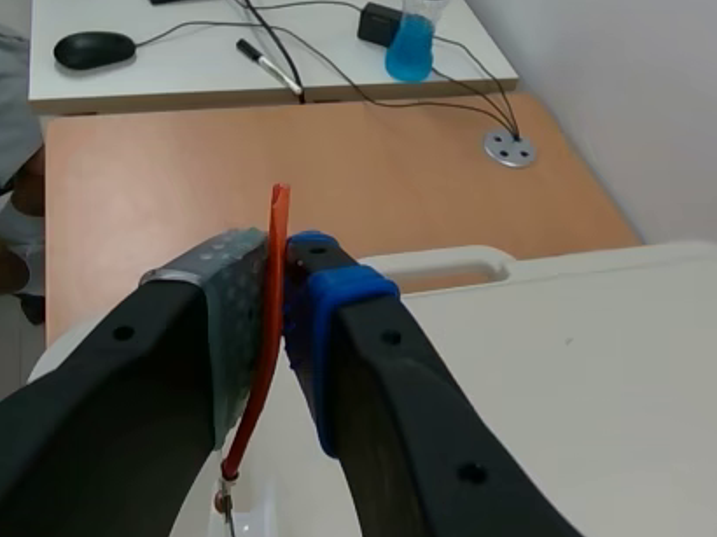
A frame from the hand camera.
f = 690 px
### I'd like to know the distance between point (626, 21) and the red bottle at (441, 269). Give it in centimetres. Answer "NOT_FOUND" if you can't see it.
NOT_FOUND

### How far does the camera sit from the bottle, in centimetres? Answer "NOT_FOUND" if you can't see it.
88.1 centimetres

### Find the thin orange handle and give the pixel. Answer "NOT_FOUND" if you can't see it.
(273, 289)

